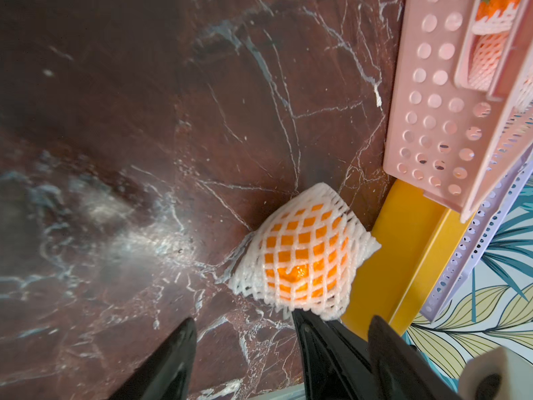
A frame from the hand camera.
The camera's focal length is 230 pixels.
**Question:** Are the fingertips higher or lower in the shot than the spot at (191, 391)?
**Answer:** Higher.

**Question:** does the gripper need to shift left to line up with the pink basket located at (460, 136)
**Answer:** No.

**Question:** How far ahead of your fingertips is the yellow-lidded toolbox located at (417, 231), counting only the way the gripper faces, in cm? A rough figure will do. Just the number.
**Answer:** 13

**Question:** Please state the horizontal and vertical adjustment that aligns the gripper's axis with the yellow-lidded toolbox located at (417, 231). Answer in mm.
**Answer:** 141 to the right, 46 down

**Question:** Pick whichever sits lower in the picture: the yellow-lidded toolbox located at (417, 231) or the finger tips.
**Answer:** The finger tips.

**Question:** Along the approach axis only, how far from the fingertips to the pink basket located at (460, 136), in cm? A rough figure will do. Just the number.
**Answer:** 10

